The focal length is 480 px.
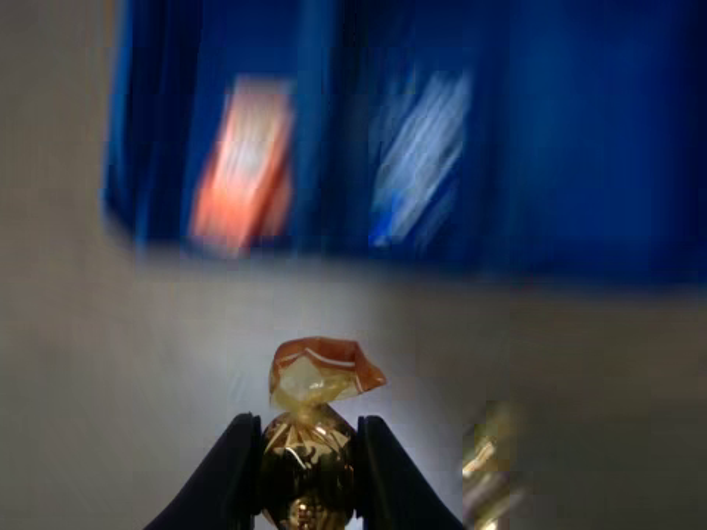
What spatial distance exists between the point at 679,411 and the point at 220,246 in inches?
10.74

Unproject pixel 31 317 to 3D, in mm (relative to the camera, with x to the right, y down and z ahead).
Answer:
(-214, 35, 304)

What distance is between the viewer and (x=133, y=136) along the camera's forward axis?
237 millimetres

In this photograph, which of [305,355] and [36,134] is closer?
[305,355]

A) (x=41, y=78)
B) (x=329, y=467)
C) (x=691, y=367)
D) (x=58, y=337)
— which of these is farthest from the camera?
(x=41, y=78)

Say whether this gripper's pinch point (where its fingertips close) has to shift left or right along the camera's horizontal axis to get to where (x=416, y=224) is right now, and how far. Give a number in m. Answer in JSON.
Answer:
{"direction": "right", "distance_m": 0.044}

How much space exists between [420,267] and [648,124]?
153mm

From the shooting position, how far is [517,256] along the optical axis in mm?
288

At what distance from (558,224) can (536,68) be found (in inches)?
3.74

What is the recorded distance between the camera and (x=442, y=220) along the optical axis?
0.291 meters

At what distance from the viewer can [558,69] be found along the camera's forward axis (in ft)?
0.972

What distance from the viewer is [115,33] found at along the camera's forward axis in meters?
0.323

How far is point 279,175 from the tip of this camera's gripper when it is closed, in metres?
0.176

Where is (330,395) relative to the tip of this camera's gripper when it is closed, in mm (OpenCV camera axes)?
(3, -8, -12)

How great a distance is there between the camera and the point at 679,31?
0.914 feet

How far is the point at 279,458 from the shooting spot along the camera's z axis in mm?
81

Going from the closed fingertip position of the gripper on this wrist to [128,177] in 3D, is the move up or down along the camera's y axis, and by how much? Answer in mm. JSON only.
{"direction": "up", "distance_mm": 76}

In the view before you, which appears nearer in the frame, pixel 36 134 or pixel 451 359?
pixel 451 359

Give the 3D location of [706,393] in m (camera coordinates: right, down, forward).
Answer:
(0.194, 0.071, 0.279)

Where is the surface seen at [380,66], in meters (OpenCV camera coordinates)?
(0.016, -0.123, 0.301)

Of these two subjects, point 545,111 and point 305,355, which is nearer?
point 305,355

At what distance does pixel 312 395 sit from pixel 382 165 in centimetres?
22.7

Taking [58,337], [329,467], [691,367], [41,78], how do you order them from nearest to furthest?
[329,467], [691,367], [58,337], [41,78]

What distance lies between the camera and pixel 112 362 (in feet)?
0.977

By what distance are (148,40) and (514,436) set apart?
11.55 inches

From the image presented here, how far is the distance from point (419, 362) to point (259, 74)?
202 mm

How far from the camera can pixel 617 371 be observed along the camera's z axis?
0.282 m
